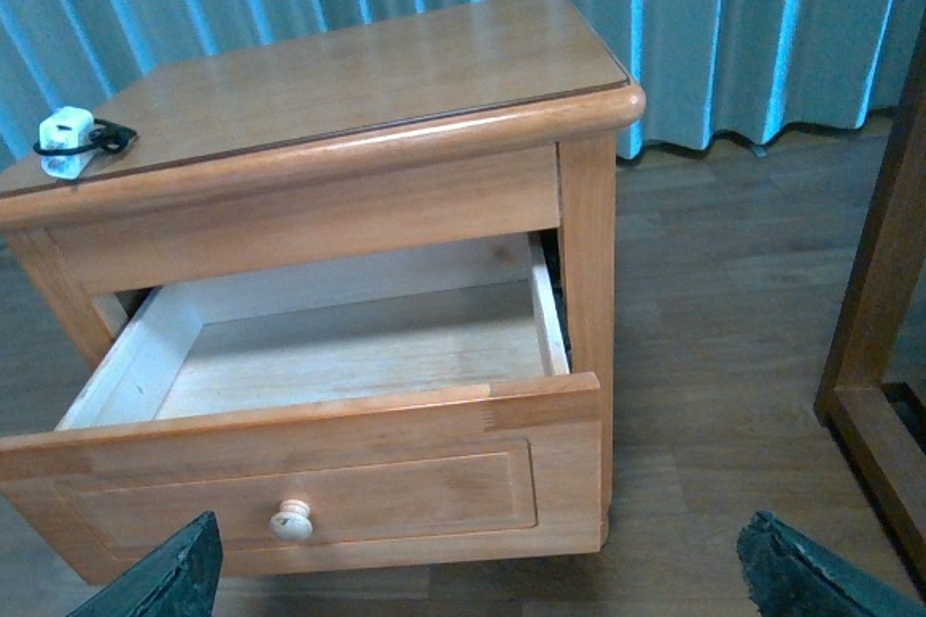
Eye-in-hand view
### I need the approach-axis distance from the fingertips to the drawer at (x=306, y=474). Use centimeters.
Only counting the approach direction, the drawer at (x=306, y=474) is forward of the fingertip plane by 22.0 centimeters.

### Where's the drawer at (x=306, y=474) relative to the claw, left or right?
With respect to the fingers, the drawer at (x=306, y=474) is located on the left.

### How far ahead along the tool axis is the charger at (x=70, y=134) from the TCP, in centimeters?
The approach-axis offset between the TCP and the charger at (x=70, y=134) is 37.0 centimeters.

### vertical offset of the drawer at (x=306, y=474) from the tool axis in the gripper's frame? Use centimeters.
The up/down move of the end effector in its own frame that lines it up with the drawer at (x=306, y=474) is 16.2 centimeters down.

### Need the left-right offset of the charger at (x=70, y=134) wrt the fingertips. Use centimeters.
The left/right displacement of the charger at (x=70, y=134) relative to the tool tip is 24.1 centimeters left.

